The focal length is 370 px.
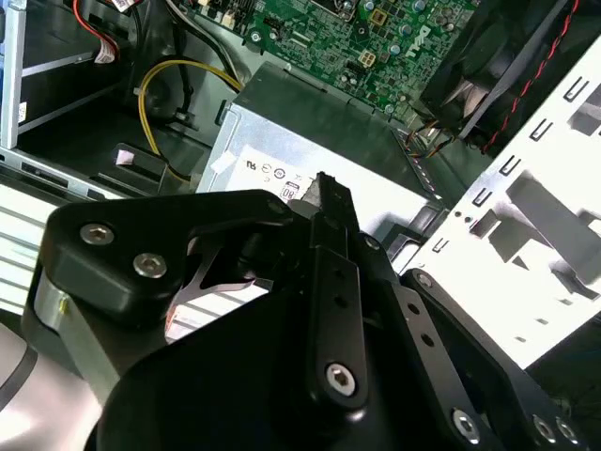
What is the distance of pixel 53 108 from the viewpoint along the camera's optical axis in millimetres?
248

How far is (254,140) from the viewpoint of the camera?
0.692ft

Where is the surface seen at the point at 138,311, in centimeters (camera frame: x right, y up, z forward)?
(-3.1, -1.7, 7.2)

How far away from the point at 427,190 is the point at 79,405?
0.436m

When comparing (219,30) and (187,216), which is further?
(219,30)

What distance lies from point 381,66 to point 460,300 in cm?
31.1

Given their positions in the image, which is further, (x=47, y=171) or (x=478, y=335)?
(x=47, y=171)

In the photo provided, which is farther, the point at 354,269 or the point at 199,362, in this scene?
the point at 354,269

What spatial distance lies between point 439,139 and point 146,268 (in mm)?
262

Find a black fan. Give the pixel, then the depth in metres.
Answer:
[507, 66], 0.185 metres

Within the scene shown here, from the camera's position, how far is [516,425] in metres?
0.080

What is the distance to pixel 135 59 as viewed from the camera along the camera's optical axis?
331mm

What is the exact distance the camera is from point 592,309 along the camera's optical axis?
474 mm

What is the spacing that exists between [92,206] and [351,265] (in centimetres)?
6.5

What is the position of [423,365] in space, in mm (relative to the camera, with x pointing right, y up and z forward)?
(26, -29, 76)

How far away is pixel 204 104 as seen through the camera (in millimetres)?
353

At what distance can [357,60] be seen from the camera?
31.7 cm

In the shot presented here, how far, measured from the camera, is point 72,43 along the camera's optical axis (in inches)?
10.28
